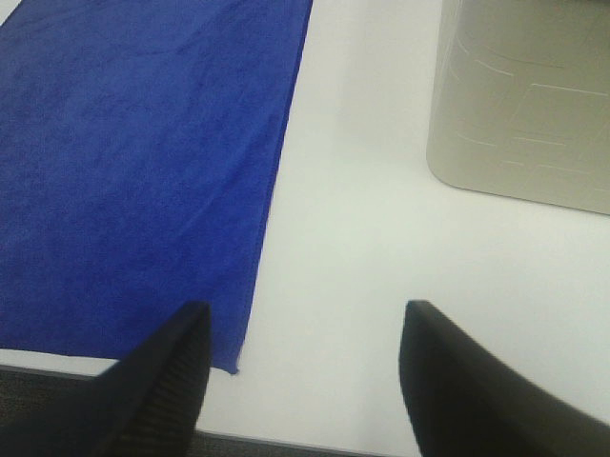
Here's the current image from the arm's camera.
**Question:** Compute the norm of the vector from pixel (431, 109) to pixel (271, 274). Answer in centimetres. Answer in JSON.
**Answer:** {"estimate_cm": 22.2}

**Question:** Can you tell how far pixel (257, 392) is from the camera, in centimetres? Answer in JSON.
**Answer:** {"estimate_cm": 30.0}

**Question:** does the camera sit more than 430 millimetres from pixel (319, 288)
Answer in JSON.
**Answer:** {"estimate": false}

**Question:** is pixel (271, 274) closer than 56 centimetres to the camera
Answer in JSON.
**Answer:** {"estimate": true}

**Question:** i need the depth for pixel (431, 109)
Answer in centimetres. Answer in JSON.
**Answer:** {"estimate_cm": 44.2}

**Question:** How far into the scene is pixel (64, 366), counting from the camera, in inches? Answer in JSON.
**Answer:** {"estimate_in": 12.1}

